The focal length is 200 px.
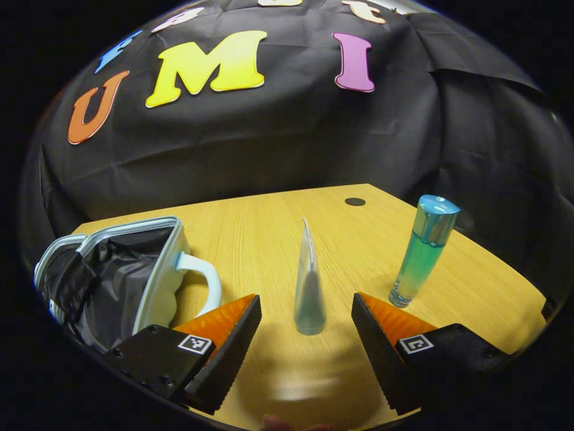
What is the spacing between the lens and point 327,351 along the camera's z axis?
12.7cm

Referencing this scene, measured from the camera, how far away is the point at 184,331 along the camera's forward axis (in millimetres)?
78

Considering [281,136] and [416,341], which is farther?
[281,136]

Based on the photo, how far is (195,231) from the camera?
35.5 cm

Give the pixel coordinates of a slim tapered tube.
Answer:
(308, 286)

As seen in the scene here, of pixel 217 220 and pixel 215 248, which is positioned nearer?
pixel 215 248

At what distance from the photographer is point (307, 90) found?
0.411 m

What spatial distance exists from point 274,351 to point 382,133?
669mm

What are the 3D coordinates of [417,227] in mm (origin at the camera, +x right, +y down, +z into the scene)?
(98, 10, 119)

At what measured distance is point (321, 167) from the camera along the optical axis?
536mm

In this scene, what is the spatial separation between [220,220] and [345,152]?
41.3cm

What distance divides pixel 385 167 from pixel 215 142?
0.548m

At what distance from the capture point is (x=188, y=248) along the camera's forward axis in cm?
25.6

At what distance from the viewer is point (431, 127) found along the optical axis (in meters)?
0.481

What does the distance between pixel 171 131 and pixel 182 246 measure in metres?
0.379

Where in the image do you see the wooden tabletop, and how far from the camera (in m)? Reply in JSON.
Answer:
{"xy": [264, 233], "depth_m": 0.334}

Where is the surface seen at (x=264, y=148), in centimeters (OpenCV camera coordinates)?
(-6.3, -20.1, 47.6)

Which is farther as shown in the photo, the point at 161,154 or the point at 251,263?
the point at 161,154

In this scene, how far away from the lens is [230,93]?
37.9 centimetres

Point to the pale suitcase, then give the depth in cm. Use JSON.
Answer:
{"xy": [165, 263], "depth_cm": 16.5}
